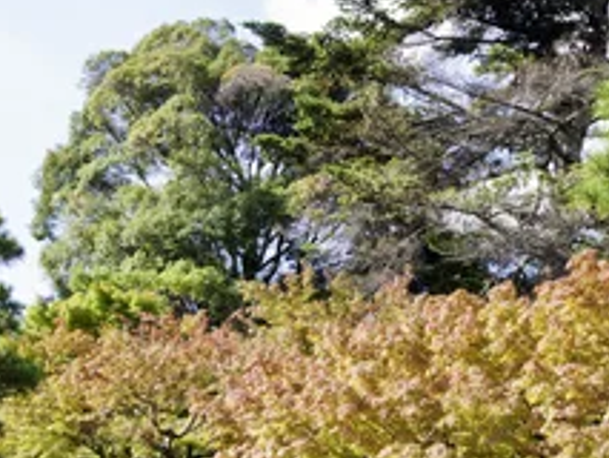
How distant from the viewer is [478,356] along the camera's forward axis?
10804mm

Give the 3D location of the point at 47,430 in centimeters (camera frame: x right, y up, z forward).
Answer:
(-308, -241, 1498)

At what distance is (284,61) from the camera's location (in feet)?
79.6

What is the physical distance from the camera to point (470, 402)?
972 centimetres

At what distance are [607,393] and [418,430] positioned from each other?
171 cm

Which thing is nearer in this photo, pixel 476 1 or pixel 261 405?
pixel 261 405

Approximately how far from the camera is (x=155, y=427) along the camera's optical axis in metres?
14.4

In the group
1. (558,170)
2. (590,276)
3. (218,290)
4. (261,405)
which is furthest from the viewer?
(218,290)

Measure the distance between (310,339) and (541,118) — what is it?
793 cm

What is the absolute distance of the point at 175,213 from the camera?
32.0 metres

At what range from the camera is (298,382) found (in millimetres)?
11861

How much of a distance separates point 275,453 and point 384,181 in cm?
1065

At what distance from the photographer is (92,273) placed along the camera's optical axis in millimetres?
28723

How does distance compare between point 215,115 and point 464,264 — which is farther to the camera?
point 215,115

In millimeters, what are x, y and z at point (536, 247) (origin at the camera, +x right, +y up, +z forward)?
(3752, -302, 20373)

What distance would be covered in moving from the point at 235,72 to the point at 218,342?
19.9 metres

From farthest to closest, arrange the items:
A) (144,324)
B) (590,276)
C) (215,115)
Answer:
1. (215,115)
2. (144,324)
3. (590,276)

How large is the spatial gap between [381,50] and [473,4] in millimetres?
1912

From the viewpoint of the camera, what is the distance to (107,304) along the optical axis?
21.4m

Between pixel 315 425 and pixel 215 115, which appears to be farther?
pixel 215 115

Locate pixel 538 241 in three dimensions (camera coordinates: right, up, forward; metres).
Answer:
(3.78, -0.21, 20.30)

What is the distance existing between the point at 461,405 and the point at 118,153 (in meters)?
26.3

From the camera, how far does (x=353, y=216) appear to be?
2206 centimetres
